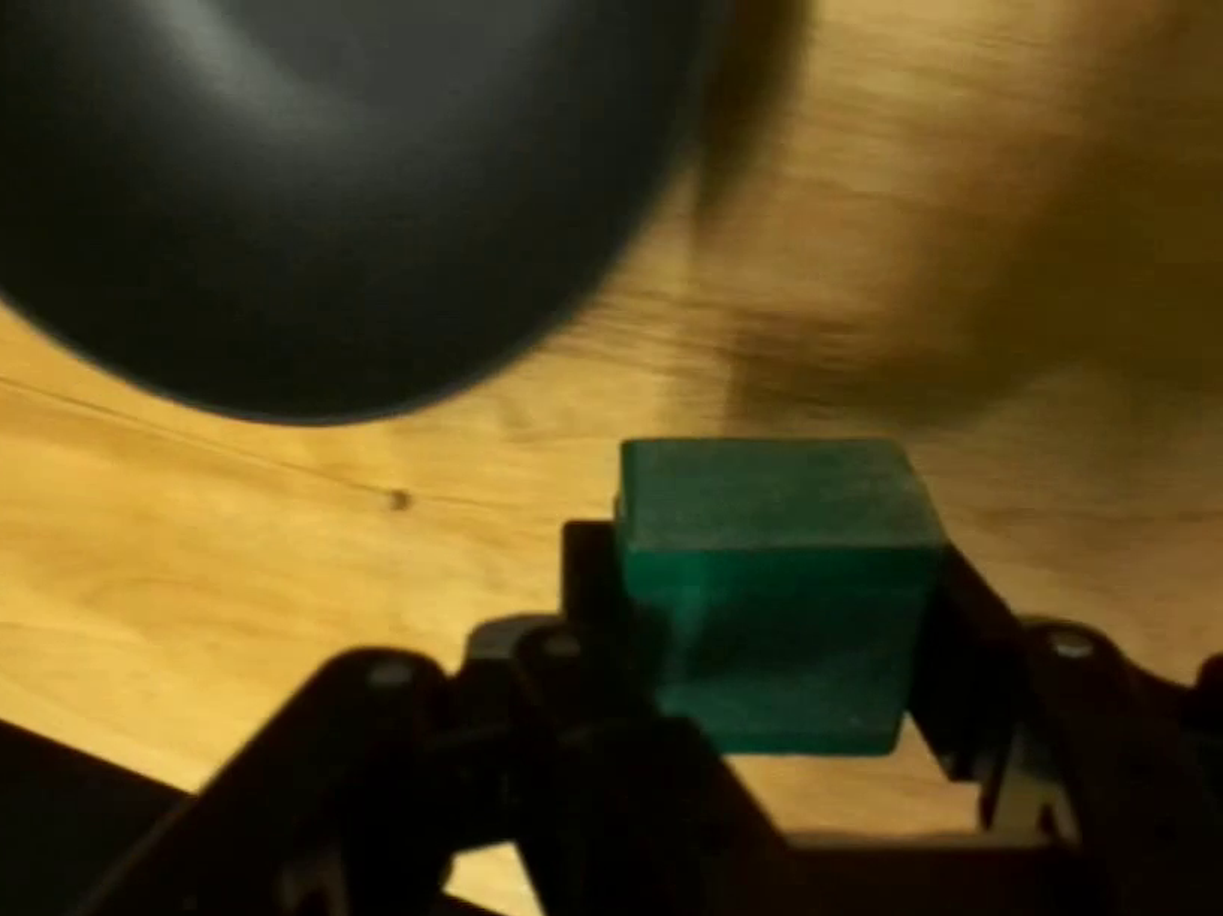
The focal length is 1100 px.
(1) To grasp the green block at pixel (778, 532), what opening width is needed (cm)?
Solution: 3.8
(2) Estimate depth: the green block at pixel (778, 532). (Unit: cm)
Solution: 14.1
